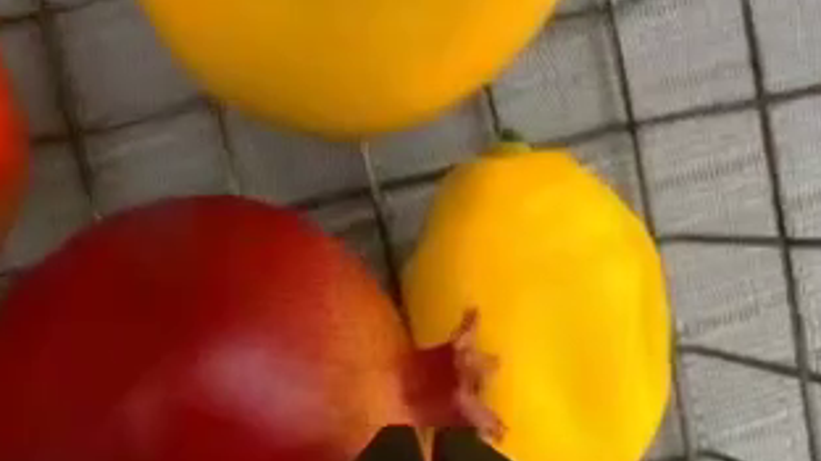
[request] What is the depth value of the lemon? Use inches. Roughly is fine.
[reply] 6 inches
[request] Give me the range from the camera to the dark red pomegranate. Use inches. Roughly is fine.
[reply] 5 inches
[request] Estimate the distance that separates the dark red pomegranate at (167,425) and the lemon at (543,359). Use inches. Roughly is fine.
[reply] 3 inches
